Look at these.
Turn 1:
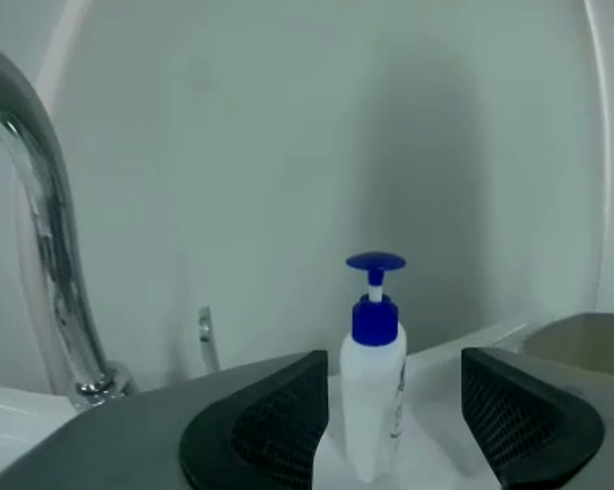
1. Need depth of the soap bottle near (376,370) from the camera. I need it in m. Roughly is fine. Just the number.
0.13
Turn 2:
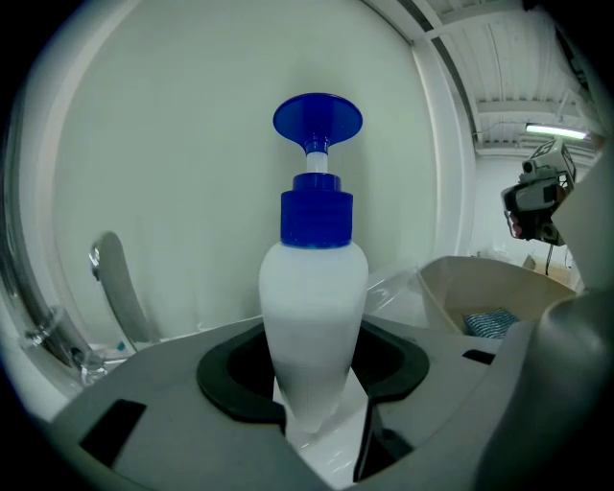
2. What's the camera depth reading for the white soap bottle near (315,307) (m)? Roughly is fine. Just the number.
0.05
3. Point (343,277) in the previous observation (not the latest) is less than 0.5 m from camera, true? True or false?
True
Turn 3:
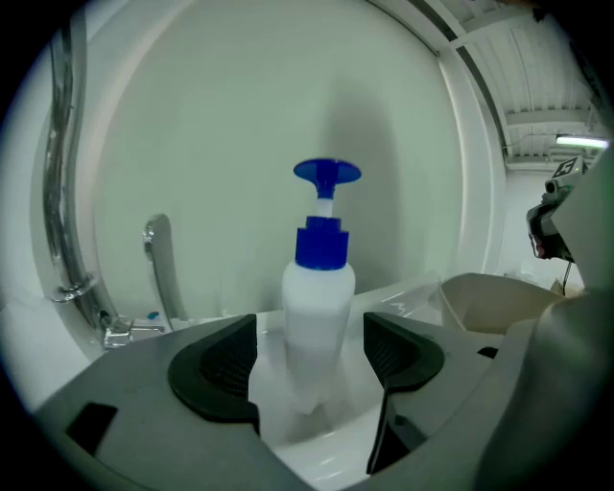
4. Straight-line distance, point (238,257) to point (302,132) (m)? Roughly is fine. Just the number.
0.26
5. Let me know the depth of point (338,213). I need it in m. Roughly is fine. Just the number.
0.29
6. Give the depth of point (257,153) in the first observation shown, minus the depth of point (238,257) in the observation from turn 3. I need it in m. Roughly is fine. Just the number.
0.07
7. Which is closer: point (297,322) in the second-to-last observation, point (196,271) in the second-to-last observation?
point (297,322) in the second-to-last observation
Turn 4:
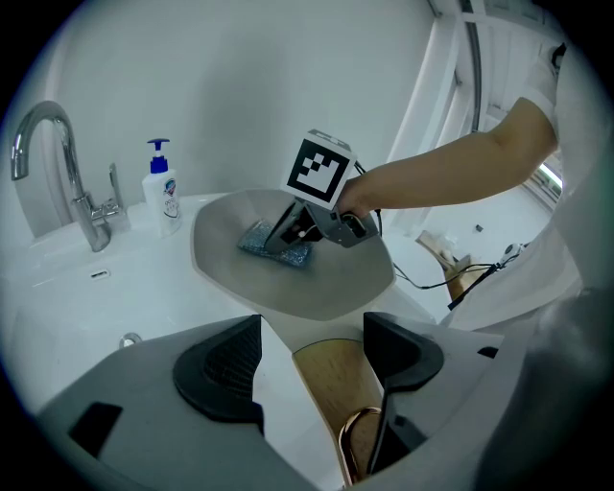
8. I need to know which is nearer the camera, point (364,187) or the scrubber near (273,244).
point (364,187)
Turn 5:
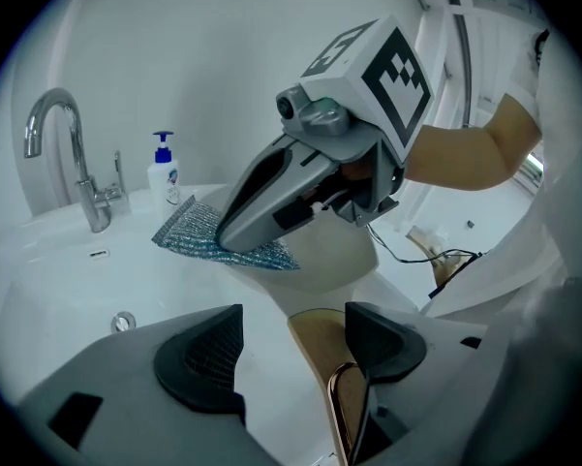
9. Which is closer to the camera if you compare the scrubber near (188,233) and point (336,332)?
point (336,332)
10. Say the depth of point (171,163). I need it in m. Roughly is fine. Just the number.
0.21
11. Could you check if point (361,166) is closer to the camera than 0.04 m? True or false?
False
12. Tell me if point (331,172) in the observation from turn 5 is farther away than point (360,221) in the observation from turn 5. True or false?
False
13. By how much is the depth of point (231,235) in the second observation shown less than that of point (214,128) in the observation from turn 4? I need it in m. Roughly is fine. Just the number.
0.10
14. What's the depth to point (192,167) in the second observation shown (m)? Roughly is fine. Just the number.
0.17
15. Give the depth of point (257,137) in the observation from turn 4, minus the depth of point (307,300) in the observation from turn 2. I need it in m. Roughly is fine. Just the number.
0.32
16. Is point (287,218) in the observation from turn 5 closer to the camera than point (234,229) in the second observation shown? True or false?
True
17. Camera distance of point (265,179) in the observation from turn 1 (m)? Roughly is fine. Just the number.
0.31
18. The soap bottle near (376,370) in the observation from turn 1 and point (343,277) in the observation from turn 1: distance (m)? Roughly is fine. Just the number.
0.21
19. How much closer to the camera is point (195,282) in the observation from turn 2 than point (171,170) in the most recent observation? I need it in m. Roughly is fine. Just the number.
0.03
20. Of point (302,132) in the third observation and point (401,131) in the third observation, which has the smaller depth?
point (302,132) in the third observation
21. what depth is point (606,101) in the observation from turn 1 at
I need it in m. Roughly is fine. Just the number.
0.35
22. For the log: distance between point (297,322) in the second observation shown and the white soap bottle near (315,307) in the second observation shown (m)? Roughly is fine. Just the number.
0.01
